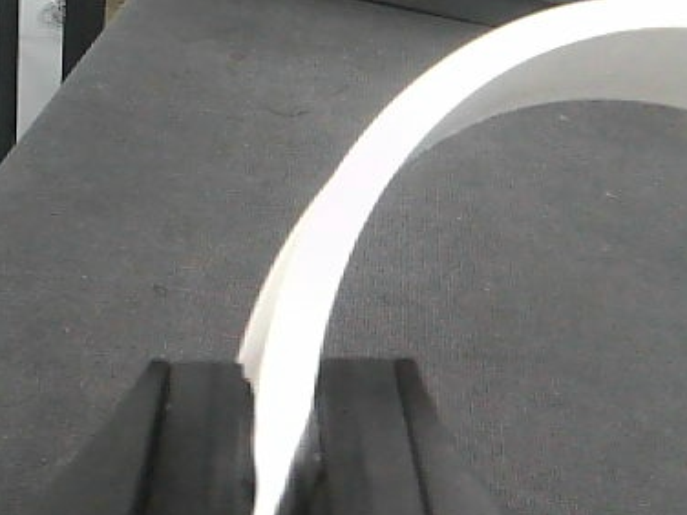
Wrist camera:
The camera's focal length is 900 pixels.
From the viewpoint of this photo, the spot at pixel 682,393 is 55.9 cm away.
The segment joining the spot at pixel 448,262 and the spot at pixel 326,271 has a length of 50.6 cm.
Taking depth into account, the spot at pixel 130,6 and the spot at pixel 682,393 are 59.7 cm apart.
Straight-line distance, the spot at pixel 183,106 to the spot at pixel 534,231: 28.9 cm.
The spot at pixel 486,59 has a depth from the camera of 16.2 cm.
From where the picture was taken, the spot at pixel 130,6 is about 85.4 cm away.
